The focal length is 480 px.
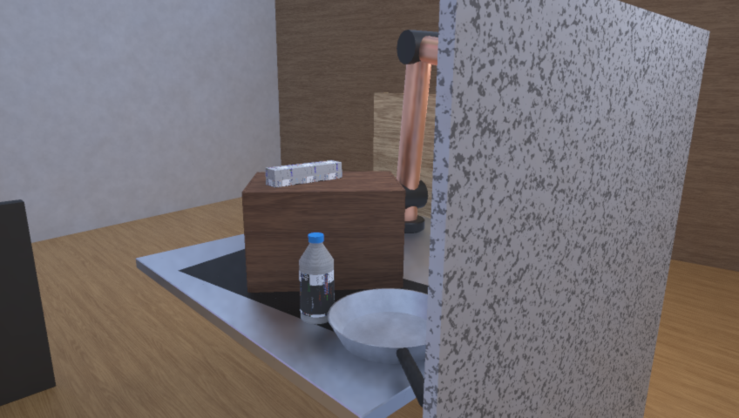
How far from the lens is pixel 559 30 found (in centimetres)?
60.4

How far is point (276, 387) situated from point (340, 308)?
1077 mm

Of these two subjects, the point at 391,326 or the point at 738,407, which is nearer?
the point at 391,326

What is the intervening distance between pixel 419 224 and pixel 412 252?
20.3cm

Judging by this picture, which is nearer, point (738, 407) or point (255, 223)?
point (255, 223)

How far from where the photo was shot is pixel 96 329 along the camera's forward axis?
229.4cm

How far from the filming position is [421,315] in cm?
98.4

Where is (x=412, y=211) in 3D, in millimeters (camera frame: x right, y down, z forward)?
(140, 7, 1566)

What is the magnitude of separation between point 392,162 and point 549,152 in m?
1.195

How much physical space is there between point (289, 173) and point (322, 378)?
49.9cm

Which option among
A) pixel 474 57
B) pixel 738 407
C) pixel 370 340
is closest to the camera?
pixel 474 57

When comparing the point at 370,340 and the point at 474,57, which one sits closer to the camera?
the point at 474,57

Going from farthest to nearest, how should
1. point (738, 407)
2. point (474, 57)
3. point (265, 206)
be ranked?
point (738, 407) > point (265, 206) > point (474, 57)

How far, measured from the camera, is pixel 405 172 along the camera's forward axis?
1525mm

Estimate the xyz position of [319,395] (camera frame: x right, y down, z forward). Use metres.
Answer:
(-0.079, 0.295, 0.763)

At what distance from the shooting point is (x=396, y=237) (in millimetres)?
1104

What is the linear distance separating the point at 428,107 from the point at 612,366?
0.983m

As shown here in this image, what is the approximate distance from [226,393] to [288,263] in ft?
3.277

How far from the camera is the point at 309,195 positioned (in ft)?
3.482

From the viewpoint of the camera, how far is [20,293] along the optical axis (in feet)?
5.648

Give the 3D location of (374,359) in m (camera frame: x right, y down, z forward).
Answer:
(0.008, 0.256, 0.825)

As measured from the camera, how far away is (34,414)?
5.582ft

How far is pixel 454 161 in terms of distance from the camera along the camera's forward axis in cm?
50.0
